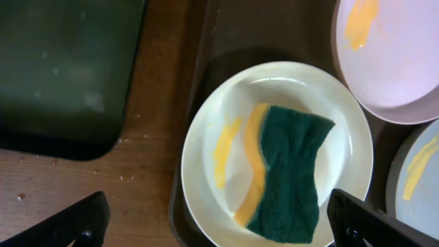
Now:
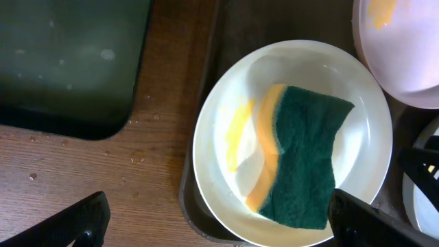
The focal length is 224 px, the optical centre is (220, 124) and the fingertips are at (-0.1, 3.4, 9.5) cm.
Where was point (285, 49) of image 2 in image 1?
[268, 71]
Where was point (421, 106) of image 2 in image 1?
[398, 122]
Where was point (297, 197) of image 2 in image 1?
[283, 213]
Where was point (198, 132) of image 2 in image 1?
[186, 149]
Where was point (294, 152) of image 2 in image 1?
[279, 168]
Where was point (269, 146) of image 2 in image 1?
[256, 162]
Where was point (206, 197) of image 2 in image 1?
[195, 214]
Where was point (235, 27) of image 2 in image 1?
[221, 51]
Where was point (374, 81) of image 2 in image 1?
[353, 99]
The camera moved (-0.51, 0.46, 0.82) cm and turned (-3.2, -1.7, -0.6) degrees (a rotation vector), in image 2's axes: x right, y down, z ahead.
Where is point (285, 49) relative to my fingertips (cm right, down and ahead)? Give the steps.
In image 1: (268, 71)
Lens distortion: small
With the camera's turn undone = (268, 71) rotated by (3.2, 1.7, 0.6) degrees = (276, 58)
Parallax in x = 276 - 285 = -9 px, too small to triangulate
Depth by eye ≈ 19.8 cm
Right of the camera = (x - centre x) * depth / focal length = (285 - 220) * 19.8 / 224 = 5.7 cm
Down from the camera = (y - centre y) * depth / focal length = (49 - 124) * 19.8 / 224 = -6.6 cm
From the fingertips = (right, down, depth) - fingertips = (5.7, -6.6, 19.8) - (-0.1, 3.4, 9.5) = (5.8, -10.0, 10.3) cm
Would closing now pinch that exact spot? no
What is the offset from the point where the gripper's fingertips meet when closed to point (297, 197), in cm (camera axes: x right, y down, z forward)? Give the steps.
In image 1: (283, 213)
Lens distortion: small
With the camera's turn undone = (283, 213) rotated by (3.2, 1.7, 0.6) degrees = (288, 200)
Parallax in x = 288 - 297 = -9 px, too small to triangulate
Depth by eye ≈ 18.4 cm
Right of the camera = (x - centre x) * depth / focal length = (297 - 220) * 18.4 / 224 = 6.3 cm
Down from the camera = (y - centre y) * depth / focal length = (197 - 124) * 18.4 / 224 = 6.0 cm
From the fingertips = (right, down, depth) - fingertips = (6.3, 6.0, 18.4) - (-0.1, 3.4, 9.5) = (6.4, 2.6, 8.9) cm
Would closing now pinch that exact spot? no
